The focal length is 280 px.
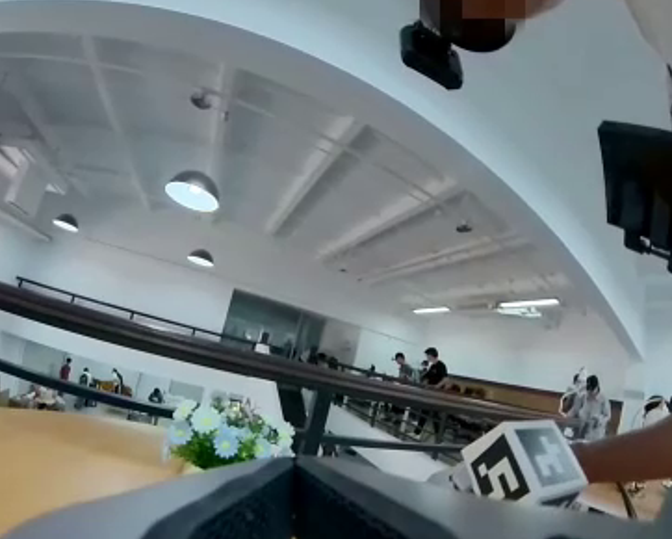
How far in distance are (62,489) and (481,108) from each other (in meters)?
2.121

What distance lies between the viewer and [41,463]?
8.07 inches

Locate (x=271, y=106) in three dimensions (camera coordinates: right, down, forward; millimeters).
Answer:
(-646, -1819, 2916)

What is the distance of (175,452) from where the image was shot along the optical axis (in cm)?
29.3

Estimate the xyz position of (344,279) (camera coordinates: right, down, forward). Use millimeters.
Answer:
(204, 236, 6734)

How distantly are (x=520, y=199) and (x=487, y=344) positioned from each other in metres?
5.116

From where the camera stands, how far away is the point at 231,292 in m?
5.702

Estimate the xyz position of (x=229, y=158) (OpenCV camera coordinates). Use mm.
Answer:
(-1503, -1667, 3873)

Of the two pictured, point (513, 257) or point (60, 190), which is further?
point (513, 257)

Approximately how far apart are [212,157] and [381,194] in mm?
2517

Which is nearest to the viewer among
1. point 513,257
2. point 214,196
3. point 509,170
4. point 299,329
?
point 509,170

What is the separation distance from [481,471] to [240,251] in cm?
615.4

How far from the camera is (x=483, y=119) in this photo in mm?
1449

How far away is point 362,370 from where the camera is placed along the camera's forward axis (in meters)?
5.879

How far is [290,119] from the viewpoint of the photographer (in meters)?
3.078

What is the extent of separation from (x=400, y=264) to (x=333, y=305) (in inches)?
71.27

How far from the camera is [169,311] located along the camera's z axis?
5091 millimetres

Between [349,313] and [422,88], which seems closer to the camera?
[422,88]

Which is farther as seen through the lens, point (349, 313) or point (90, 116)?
point (349, 313)

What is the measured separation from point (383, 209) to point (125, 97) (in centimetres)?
389.9

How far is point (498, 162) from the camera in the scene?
140.8cm

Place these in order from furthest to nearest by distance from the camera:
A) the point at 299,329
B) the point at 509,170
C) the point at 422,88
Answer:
the point at 299,329 > the point at 509,170 > the point at 422,88

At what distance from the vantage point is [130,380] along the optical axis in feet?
17.247
